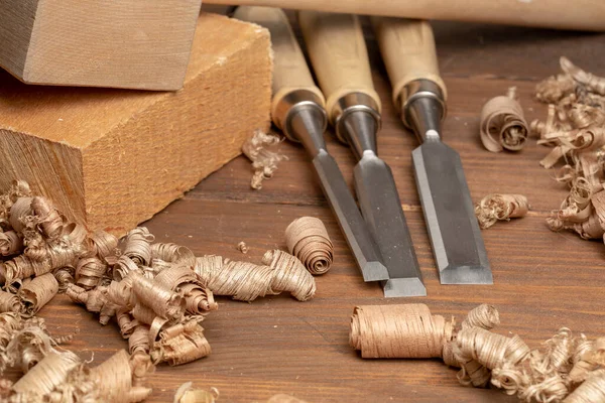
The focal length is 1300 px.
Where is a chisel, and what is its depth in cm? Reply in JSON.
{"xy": [361, 136], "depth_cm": 69.9}
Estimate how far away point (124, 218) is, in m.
0.657
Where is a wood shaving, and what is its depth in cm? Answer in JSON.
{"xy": [256, 277], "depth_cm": 61.5}
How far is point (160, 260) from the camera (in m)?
0.624
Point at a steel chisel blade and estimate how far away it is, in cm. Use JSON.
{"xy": [450, 216], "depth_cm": 65.8}
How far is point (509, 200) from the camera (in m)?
0.669
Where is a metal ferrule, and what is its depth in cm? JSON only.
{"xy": [292, 109], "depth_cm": 71.7}
